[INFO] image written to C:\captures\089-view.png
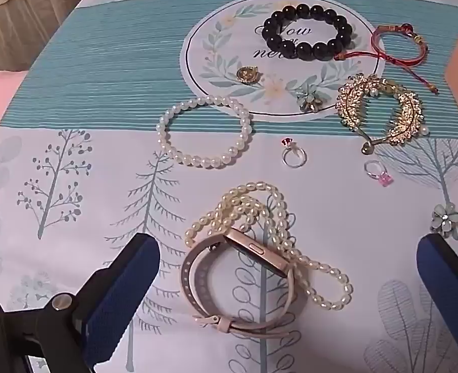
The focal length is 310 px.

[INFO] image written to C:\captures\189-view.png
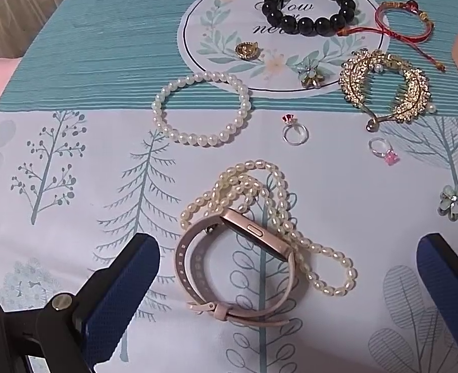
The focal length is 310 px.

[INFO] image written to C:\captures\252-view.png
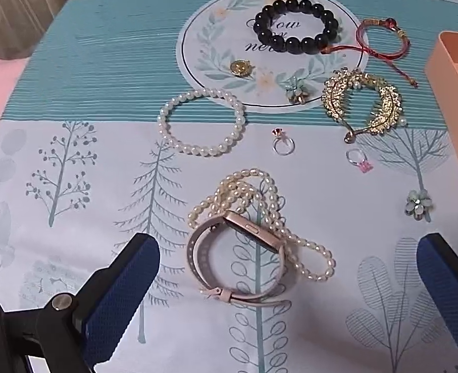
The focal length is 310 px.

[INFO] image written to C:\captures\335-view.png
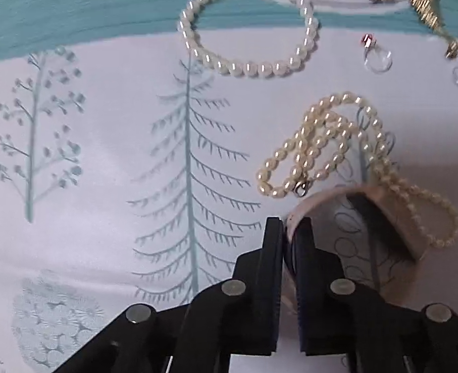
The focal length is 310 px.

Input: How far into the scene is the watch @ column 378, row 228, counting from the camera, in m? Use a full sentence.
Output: The z-distance from the camera to the watch @ column 378, row 228 is 0.138 meters.
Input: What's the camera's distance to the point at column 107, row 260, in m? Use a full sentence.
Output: The range from the camera to the point at column 107, row 260 is 0.149 meters.
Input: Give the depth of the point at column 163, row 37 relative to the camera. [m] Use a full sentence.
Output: The point at column 163, row 37 is at a depth of 0.161 meters.
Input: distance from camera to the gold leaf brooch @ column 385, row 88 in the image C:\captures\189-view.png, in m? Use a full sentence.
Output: The distance from the camera to the gold leaf brooch @ column 385, row 88 in the image C:\captures\189-view.png is 0.212 meters.
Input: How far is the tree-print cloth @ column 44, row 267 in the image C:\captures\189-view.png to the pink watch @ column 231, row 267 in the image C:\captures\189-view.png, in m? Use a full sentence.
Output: The tree-print cloth @ column 44, row 267 in the image C:\captures\189-view.png and the pink watch @ column 231, row 267 in the image C:\captures\189-view.png sit about 0.146 meters from each other.
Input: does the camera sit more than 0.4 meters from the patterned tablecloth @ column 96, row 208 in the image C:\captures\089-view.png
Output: no
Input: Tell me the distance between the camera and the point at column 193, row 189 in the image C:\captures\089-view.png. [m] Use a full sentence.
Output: The z-distance from the camera to the point at column 193, row 189 in the image C:\captures\089-view.png is 0.223 meters.
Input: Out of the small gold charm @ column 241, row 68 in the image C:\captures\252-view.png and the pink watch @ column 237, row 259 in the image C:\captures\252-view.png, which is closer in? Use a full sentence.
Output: Between the small gold charm @ column 241, row 68 in the image C:\captures\252-view.png and the pink watch @ column 237, row 259 in the image C:\captures\252-view.png, the one that comes first in depth is the pink watch.
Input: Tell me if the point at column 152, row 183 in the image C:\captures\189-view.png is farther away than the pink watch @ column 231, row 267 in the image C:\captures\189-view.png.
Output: yes
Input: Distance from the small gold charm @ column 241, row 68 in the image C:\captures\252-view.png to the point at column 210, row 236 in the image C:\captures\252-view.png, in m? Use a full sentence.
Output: The distance from the point at column 210, row 236 in the image C:\captures\252-view.png to the small gold charm @ column 241, row 68 in the image C:\captures\252-view.png is 0.157 meters.
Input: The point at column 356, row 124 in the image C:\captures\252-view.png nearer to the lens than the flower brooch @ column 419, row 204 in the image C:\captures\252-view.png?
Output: no
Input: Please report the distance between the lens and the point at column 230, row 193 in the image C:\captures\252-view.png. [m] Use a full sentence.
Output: The distance from the camera to the point at column 230, row 193 in the image C:\captures\252-view.png comes out to 0.238 meters.
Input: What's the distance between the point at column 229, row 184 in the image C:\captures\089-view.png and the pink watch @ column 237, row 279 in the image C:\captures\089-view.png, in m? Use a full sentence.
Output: The direct distance between the point at column 229, row 184 in the image C:\captures\089-view.png and the pink watch @ column 237, row 279 in the image C:\captures\089-view.png works out to 0.067 meters.
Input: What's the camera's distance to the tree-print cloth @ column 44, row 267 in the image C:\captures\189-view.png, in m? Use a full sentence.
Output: The z-distance from the camera to the tree-print cloth @ column 44, row 267 in the image C:\captures\189-view.png is 0.201 meters.
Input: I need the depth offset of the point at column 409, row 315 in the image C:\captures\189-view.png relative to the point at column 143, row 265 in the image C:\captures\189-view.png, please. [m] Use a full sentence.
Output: The difference in camera distance, the point at column 409, row 315 in the image C:\captures\189-view.png minus the point at column 143, row 265 in the image C:\captures\189-view.png, is 0.040 meters.
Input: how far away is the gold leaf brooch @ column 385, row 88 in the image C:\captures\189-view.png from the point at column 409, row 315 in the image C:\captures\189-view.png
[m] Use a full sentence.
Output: The segment joining the point at column 409, row 315 in the image C:\captures\189-view.png and the gold leaf brooch @ column 385, row 88 in the image C:\captures\189-view.png has a length of 0.169 meters.
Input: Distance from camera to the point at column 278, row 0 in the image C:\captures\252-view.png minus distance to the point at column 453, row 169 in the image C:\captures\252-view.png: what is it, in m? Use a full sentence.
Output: The point at column 278, row 0 in the image C:\captures\252-view.png is more remote from the camera than the point at column 453, row 169 in the image C:\captures\252-view.png by 0.087 meters.
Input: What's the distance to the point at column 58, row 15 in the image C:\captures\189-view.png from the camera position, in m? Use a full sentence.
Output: The z-distance from the camera to the point at column 58, row 15 in the image C:\captures\189-view.png is 0.349 meters.
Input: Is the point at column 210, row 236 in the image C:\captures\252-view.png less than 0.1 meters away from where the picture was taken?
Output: no
